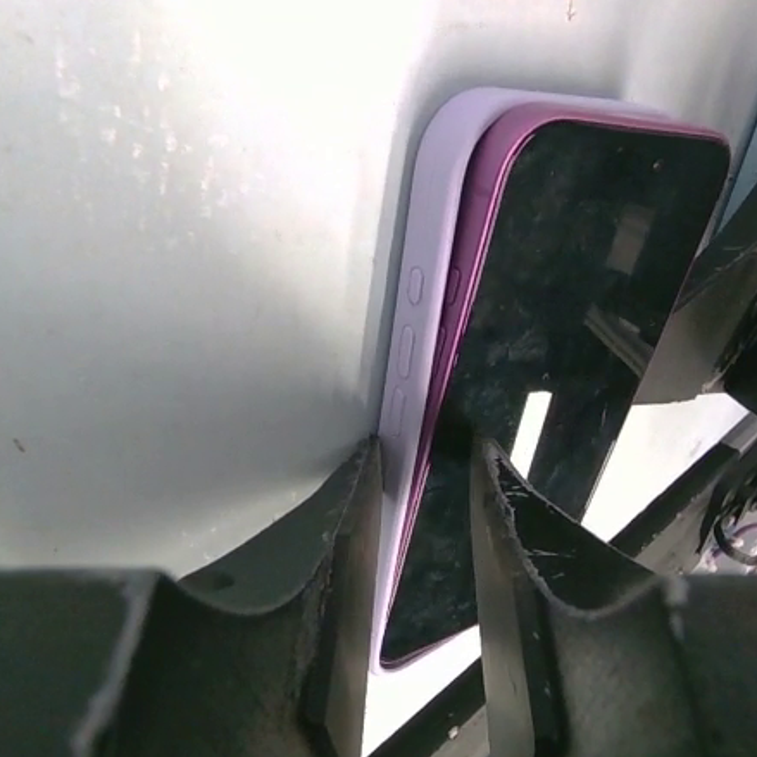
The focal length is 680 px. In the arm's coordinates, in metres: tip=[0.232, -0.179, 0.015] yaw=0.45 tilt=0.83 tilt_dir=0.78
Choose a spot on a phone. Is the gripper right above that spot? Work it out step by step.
Phone: pixel (564, 299)
Spot straight below the gripper: (423, 452)
Gap right in the picture ~ 0.033 m
Gap up in the picture ~ 0.030 m
Picture right, in the arm's axes = (cos(yaw), sin(yaw)) = (cos(0.45), sin(0.45)) = (0.900, 0.435)
Picture up, in the arm's axes = (-sin(yaw), cos(yaw)) = (-0.435, 0.900)
Move = gap right * picture right + gap up * picture up = 0.033 * (0.900, 0.435) + 0.030 * (-0.435, 0.900) = (0.017, 0.041) m
Target = tip + move = (0.232, -0.179) + (0.017, 0.041) = (0.249, -0.138) m
Distance to move = sqrt(0.017**2 + 0.041**2) = 0.044 m
Lined up (within 0.02 m)? 0.044 >= 0.02, so no
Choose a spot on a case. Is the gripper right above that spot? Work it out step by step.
Case: pixel (428, 247)
Spot straight below the gripper: (423, 452)
Gap right in the picture ~ 0.003 m
Gap up in the picture ~ 0.048 m
Picture right, in the arm's axes = (cos(yaw), sin(yaw)) = (cos(0.45), sin(0.45)) = (0.900, 0.435)
Picture up, in the arm's axes = (-sin(yaw), cos(yaw)) = (-0.435, 0.900)
Move = gap right * picture right + gap up * picture up = 0.003 * (0.900, 0.435) + 0.048 * (-0.435, 0.900) = (-0.018, 0.045) m
Target = tip + move = (0.232, -0.179) + (-0.018, 0.045) = (0.214, -0.134) m
Distance to move = sqrt((-0.018)**2 + 0.045**2) = 0.048 m
Lined up (within 0.02 m)? 0.048 >= 0.02, so no
